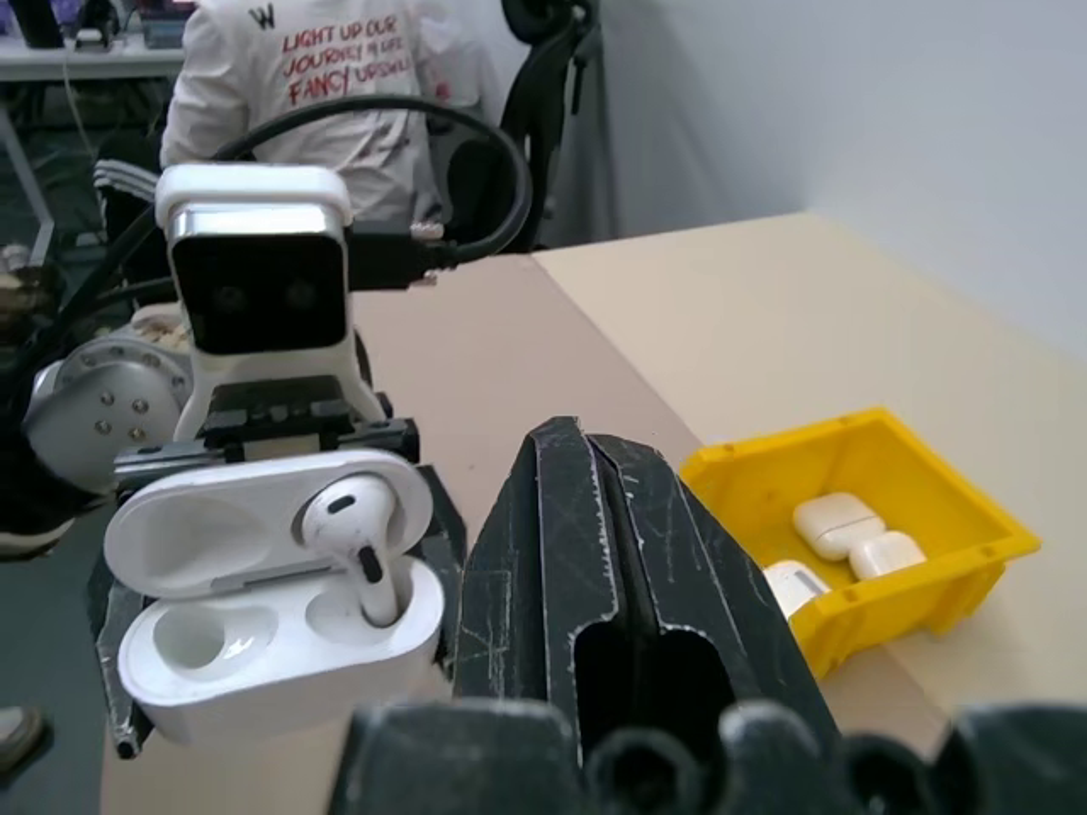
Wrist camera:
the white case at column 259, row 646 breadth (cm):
6.2
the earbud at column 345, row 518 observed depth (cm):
13.4
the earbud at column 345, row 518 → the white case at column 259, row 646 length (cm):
3.2
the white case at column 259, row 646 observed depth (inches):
5.3
